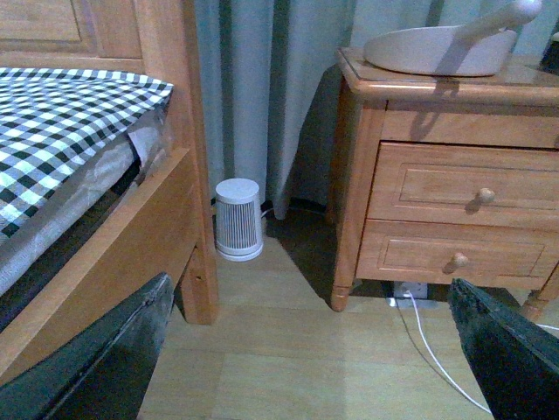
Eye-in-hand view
> Relative to the TCP, is the black-and-white checked cover seen at (x=62, y=122) off to the right? Write 1 for yes and 0 for no.
0
> What forward advance puts the fingertips level with the black-and-white checked cover seen at (x=62, y=122)? Tell me briefly.
Around 0.233 m forward.
